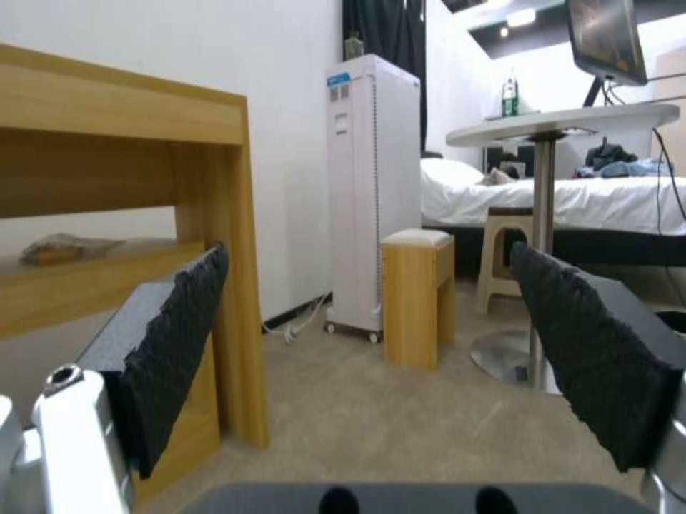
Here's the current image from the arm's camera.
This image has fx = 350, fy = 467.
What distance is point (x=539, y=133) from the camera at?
Maybe 1166 millimeters.
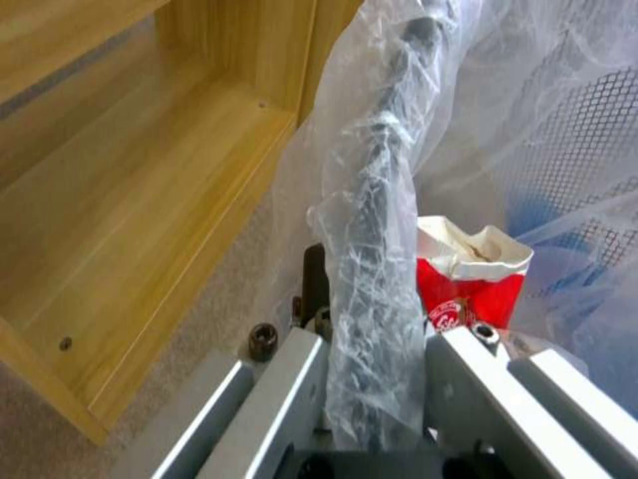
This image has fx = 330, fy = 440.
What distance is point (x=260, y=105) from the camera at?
Maybe 721 millimeters.
